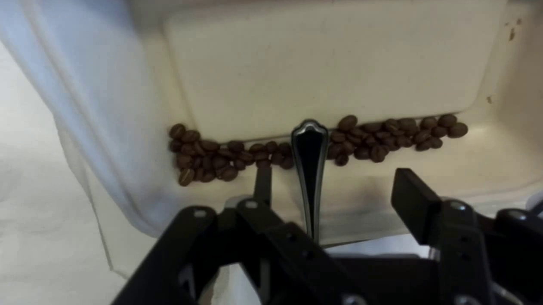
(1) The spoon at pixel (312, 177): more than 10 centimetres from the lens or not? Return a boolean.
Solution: true
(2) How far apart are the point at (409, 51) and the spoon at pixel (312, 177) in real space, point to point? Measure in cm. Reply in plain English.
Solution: Measured in 3D, the distance from the point at (409, 51) to the spoon at pixel (312, 177) is 8.1 centimetres.
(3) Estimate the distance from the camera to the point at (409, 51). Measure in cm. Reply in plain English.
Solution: Looking through the camera, the point at (409, 51) is about 16.0 centimetres away.
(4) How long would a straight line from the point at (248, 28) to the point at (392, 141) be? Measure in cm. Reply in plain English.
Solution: The estimated distance from the point at (392, 141) to the point at (248, 28) is 10.6 centimetres.
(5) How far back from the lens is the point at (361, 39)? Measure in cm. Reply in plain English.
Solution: The range from the camera to the point at (361, 39) is 15.3 centimetres.
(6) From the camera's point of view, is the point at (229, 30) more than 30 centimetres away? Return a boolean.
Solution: false
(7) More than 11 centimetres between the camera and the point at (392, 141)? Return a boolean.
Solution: true
